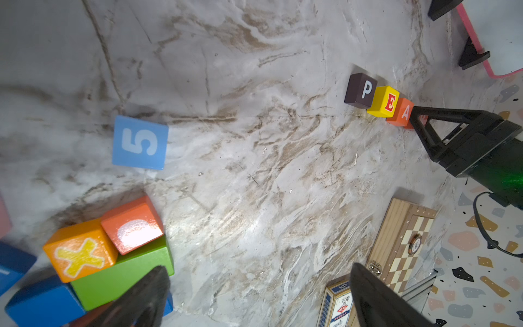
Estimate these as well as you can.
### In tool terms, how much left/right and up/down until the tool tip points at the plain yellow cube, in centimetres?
14.9 right; 5.1 up

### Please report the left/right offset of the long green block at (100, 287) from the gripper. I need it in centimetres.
11.2 left

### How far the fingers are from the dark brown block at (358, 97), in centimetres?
19.9

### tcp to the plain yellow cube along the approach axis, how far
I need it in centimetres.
16.5

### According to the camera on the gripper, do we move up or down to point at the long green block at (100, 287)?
down

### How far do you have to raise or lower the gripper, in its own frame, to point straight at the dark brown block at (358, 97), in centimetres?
6.4 up

